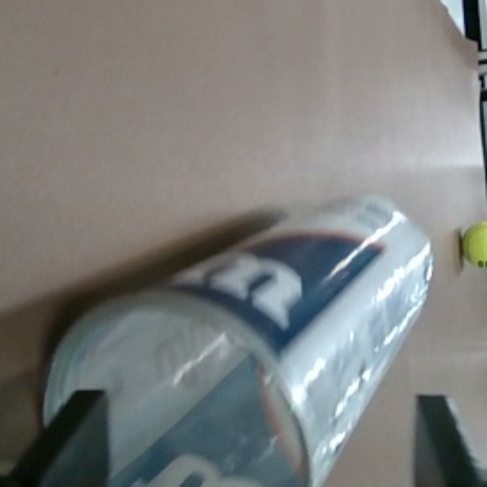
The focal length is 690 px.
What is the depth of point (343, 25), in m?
0.501
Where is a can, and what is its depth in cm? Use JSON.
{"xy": [241, 368], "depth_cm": 20.1}
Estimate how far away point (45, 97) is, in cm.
19.6
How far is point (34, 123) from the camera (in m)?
0.192
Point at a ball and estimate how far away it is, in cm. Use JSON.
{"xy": [484, 243], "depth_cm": 98.0}
